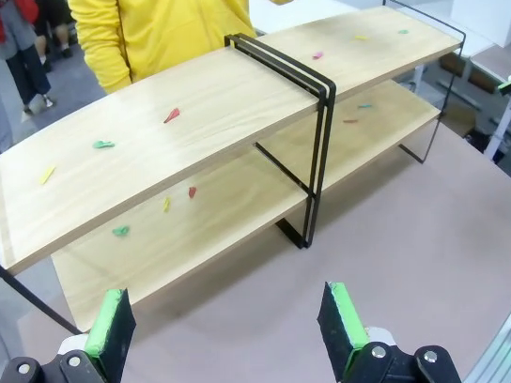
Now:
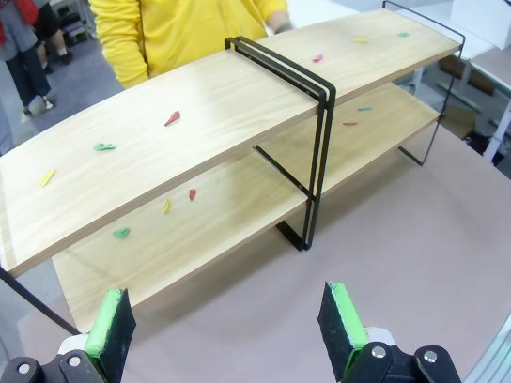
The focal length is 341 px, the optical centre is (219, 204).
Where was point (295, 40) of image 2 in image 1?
[295, 37]
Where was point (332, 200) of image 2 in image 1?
[332, 197]
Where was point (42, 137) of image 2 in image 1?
[42, 135]
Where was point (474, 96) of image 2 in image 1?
[475, 94]
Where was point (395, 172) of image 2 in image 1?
[396, 169]
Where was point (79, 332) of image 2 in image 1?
[79, 331]
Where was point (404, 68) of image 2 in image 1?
[404, 66]
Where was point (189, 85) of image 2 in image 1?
[188, 83]
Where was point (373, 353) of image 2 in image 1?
on the gripper
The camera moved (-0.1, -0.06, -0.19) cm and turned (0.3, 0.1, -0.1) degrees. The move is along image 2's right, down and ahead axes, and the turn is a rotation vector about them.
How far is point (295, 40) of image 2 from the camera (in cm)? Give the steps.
Match in image 1: (295, 37)
Lens distortion: too large to triangulate
Depth by eye ~ 50.4 cm
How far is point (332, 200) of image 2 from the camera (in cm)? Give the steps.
Match in image 1: (332, 197)
Lens distortion: small
With the camera's turn undone = (332, 197) rotated by (-0.3, -0.1, 0.1) degrees = (331, 199)
Shift in x = 331 - 332 = -1 px, too small to triangulate
Depth by eye ~ 71.7 cm
